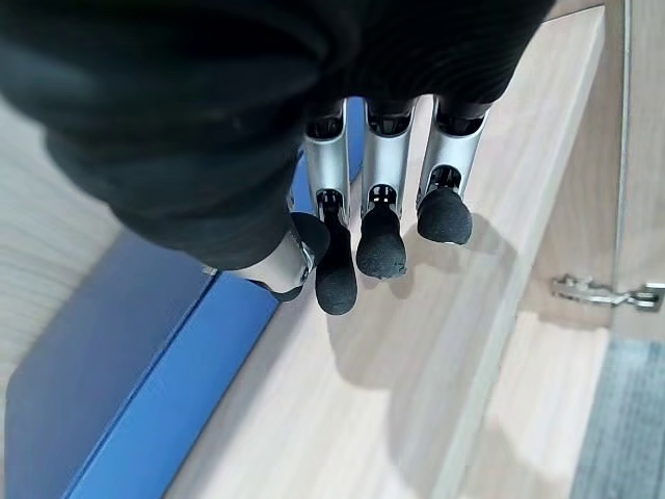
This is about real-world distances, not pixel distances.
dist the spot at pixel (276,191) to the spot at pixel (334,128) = 63 mm
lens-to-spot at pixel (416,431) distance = 125 mm
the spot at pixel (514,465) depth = 407 mm
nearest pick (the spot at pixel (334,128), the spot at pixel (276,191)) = The spot at pixel (276,191)
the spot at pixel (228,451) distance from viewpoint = 198 mm
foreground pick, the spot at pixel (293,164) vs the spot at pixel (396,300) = The spot at pixel (293,164)
